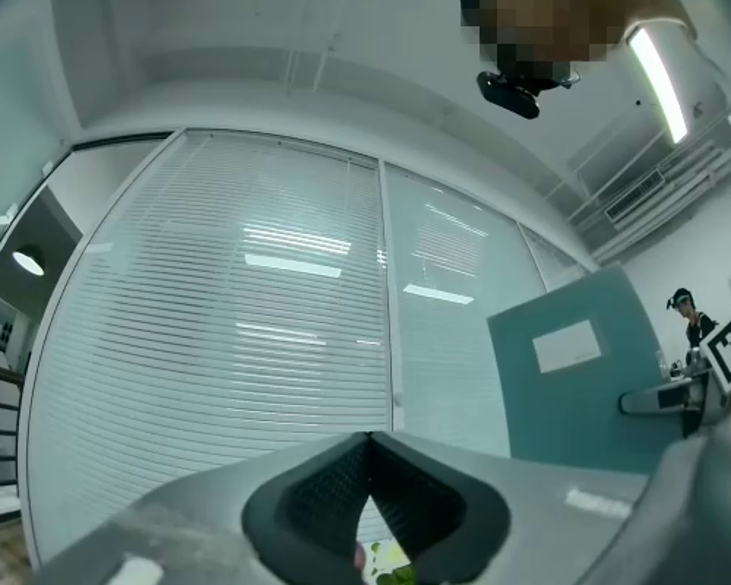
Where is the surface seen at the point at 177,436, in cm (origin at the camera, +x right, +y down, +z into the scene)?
(-42.9, 31.6, 34.2)

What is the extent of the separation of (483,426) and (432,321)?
0.396 metres

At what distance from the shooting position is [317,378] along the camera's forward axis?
0.529 metres

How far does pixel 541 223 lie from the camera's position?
5.681 ft

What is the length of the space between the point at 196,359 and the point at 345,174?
3.253ft

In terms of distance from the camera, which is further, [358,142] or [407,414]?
[358,142]

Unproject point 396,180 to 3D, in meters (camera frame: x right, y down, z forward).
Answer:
(0.167, -0.597, 1.124)

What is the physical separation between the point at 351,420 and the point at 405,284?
48.0 cm

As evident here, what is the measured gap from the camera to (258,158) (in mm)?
908

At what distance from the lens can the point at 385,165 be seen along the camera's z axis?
1.165 m

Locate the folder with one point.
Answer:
(575, 378)

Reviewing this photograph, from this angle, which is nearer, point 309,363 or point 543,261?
point 309,363

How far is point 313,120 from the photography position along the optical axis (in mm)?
1203

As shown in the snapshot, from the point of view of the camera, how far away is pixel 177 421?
359mm

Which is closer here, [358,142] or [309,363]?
[309,363]

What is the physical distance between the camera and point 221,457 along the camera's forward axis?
357mm

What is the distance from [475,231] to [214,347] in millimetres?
1272

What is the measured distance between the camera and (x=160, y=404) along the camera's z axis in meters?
0.361
